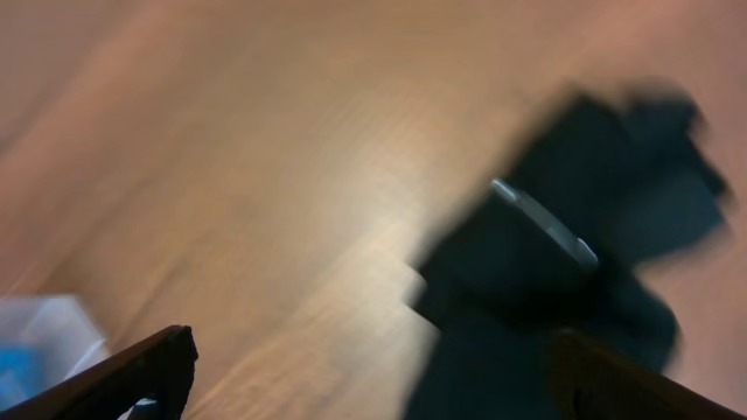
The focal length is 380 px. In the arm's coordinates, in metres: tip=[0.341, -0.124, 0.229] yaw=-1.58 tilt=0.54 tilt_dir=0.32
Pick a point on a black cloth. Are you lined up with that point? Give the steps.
Black cloth: at (613, 169)
Spot straight below the gripper: (423, 269)
Gap right in the picture ≈ 0.152 m
Gap up in the picture ≈ 0.081 m
Picture right, in the arm's axes = (cos(yaw), sin(yaw)) = (cos(-1.58), sin(-1.58)) = (-0.009, -1.000)
Picture up, in the arm's axes = (-sin(yaw), cos(yaw)) = (1.000, -0.009)
Move = gap right × picture right + gap up × picture up = 0.152 × (-0.009, -1.000) + 0.081 × (1.000, -0.009) = (0.080, -0.153) m
Target = tip + move = (0.341, -0.124) + (0.080, -0.153) = (0.421, -0.277) m
Length of the move = √(0.080² + (-0.153)²) = 0.173 m
Lined up (within 0.02 m)? 0.173 ≥ 0.02, so no
